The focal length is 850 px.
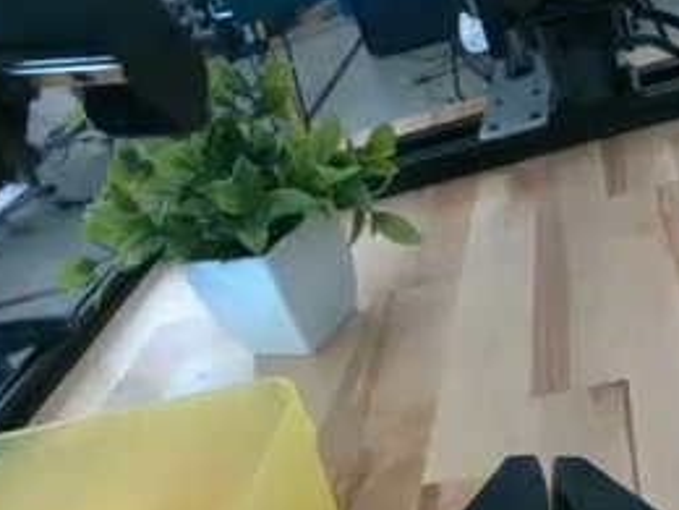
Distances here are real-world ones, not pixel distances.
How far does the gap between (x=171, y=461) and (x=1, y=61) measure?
0.571 ft

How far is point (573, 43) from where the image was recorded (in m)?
0.576

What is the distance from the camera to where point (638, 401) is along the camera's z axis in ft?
1.063

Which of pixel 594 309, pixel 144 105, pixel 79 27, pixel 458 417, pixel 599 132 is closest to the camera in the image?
pixel 79 27

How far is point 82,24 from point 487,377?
23.4 cm

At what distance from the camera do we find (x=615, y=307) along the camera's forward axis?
0.390m

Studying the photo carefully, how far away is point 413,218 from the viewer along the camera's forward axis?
22.70 inches

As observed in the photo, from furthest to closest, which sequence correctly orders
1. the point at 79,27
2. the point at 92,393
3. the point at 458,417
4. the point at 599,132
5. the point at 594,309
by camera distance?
the point at 599,132 → the point at 92,393 → the point at 594,309 → the point at 458,417 → the point at 79,27

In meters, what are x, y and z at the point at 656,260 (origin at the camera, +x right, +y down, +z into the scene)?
(0.160, 0.002, 0.411)

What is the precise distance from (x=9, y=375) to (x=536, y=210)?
352 millimetres

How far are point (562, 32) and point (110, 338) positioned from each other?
0.369 m

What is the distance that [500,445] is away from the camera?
335 mm

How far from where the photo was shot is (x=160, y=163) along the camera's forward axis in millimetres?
407

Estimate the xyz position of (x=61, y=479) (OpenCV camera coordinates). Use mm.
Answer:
(-116, 96, 371)

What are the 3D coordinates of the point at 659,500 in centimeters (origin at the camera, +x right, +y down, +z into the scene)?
(11.0, 8.5, 27.4)

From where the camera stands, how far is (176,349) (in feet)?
1.771

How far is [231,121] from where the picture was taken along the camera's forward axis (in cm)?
42.6

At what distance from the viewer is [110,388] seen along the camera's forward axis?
0.527 metres

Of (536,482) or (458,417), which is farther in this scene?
(458,417)

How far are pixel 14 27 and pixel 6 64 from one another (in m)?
0.012

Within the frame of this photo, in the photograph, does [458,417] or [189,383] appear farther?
[189,383]

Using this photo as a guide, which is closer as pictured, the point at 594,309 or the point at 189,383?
the point at 594,309

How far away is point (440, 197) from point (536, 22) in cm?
13.4
